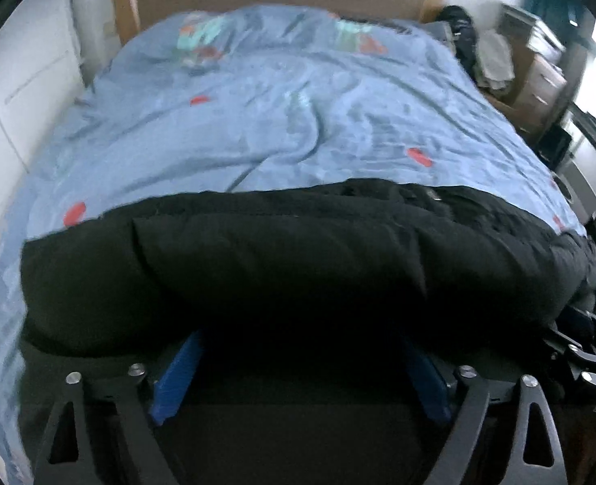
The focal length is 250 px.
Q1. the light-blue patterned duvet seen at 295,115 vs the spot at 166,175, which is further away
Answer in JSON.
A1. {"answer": "light-blue patterned duvet seen at 295,115"}

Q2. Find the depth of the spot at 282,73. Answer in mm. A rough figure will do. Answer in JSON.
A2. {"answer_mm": 471}

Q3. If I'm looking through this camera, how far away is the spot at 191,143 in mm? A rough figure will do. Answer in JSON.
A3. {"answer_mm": 318}

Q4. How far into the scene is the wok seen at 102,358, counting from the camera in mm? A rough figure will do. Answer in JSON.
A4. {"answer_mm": null}

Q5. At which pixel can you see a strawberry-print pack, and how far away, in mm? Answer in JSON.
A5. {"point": null, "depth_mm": null}

